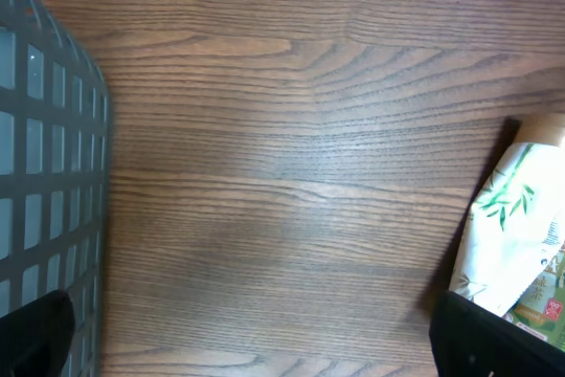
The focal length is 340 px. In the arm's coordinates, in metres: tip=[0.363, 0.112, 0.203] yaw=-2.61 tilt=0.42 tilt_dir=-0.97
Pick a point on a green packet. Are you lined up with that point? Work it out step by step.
Green packet: pixel (544, 312)
Spot straight below the gripper: (251, 219)
Error right in the picture ≈ 0.234 m
Error up in the picture ≈ -0.067 m
Picture right, in the arm's axes = (cos(yaw), sin(yaw)) = (cos(-2.61), sin(-2.61)) = (-0.862, -0.507)
Picture up, in the arm's axes = (-sin(yaw), cos(yaw)) = (0.507, -0.862)
Move = error right · picture right + error up · picture up = 0.234 · (-0.862, -0.507) + (-0.067) · (0.507, -0.862) = (-0.236, -0.061) m
New position = tip + move = (0.363, 0.112) + (-0.236, -0.061) = (0.127, 0.051) m
Length of the move = √((-0.236)² + (-0.061)²) = 0.244 m
Lined up (within 0.02 m)? 0.244 ≥ 0.02, so no
